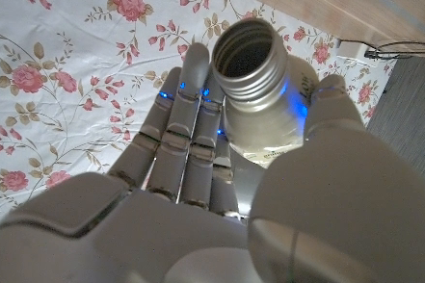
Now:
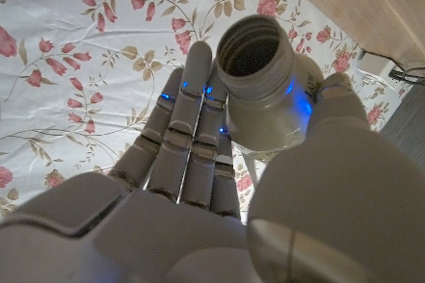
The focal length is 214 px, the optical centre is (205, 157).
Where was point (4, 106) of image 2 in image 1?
[69, 127]
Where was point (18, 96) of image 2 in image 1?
[78, 119]
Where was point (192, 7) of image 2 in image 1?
[191, 34]
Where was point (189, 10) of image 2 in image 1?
[189, 37]
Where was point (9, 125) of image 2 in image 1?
[72, 141]
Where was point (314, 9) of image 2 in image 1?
[286, 16]
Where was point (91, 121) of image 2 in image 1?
[127, 131]
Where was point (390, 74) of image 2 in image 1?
[365, 55]
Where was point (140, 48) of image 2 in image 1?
[157, 71]
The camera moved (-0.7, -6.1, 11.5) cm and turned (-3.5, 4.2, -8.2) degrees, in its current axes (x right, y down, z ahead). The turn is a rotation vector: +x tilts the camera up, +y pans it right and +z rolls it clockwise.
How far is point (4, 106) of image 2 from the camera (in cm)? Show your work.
Same point in image 1: (69, 127)
Lens distortion: small
Without the rotation = (69, 127) rotated by (3.5, -4.2, 8.2) degrees = (51, 90)
Disparity in x = 51 - 4 = 47 px
Pixels from centre = 51 - 205 = -154 px
Depth = (focal length * move right - pixels from centre * move ahead) / disparity = (214 * (-0.7) - (-154) * 11.5) / 47 = (-149.8 - (-1771)) / 47 = 1621.2 / 47 = 34.5 cm
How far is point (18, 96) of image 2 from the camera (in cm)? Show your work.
Same point in image 1: (78, 119)
Lens distortion: small, but non-square pixels can throw off triangulation
Depth ~ 34.7 cm
